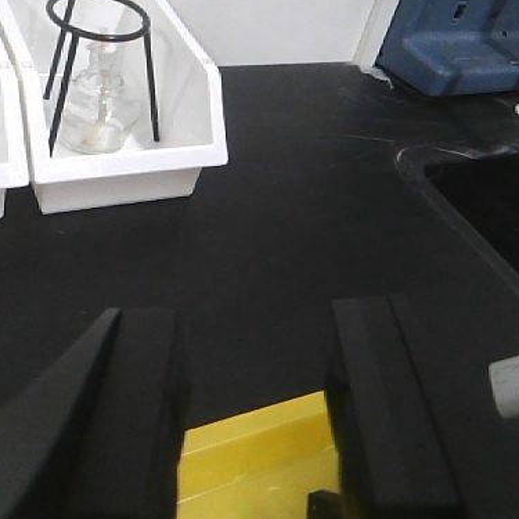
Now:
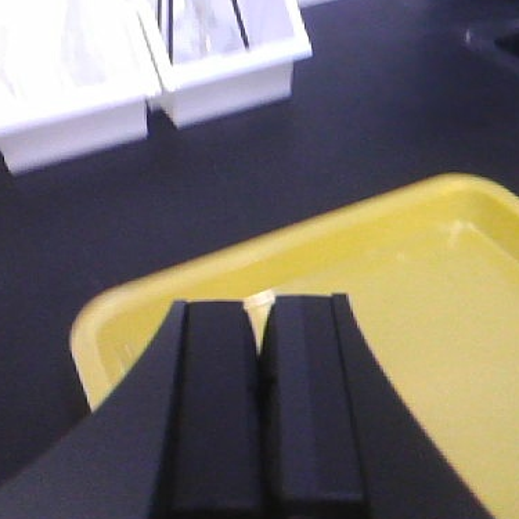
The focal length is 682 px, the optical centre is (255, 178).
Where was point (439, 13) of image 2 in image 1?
[374, 114]
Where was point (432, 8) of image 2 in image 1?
[368, 106]
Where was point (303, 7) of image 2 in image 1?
[231, 71]
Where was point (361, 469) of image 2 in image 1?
on the gripper
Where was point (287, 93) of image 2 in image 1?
[188, 192]
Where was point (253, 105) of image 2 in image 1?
[144, 203]
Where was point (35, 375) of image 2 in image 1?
out of view
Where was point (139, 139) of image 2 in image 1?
out of view
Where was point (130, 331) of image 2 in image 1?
out of view
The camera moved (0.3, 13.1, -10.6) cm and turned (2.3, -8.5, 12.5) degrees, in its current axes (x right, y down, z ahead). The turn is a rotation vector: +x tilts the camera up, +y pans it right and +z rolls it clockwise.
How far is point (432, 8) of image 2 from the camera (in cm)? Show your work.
Match in image 1: (368, 106)
Lens distortion: small
Without the rotation = (368, 106) rotated by (-2.3, 8.5, -12.5) degrees = (458, 97)
Shift in y = 97 − 8 = 89 px
Pixels from centre = 97 − 178 = -81 px
Depth = (focal length × move down − pixels from centre × move ahead) / shift = (682 × 13.1 − (-81) × (-10.6)) / 89 = (8934.2 − 858.6) / 89 = 8075.6 / 89 = 90.7 cm
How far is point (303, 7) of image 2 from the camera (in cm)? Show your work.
Match in image 1: (231, 71)
Lens distortion: small
Without the rotation = (231, 71) rotated by (-2.3, 8.5, -12.5) degrees = (312, 95)
Shift in y = 95 − 7 = 88 px
Pixels from centre = 95 − 178 = -83 px
Depth = (focal length × move down − pixels from centre × move ahead) / shift = (682 × 13.1 − (-83) × (-10.6)) / 88 = (8934.2 − 879.8) / 88 = 8054.4 / 88 = 91.5 cm
